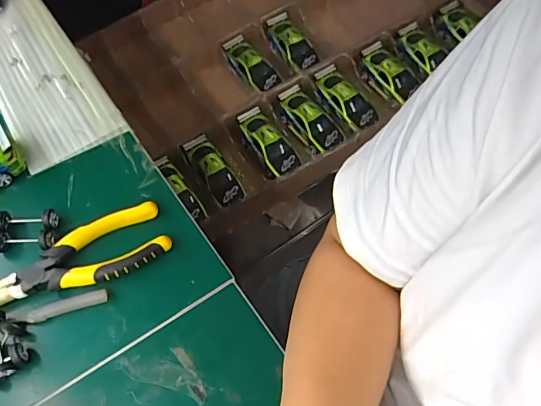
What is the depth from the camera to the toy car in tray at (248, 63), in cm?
75.2
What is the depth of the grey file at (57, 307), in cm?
38.3
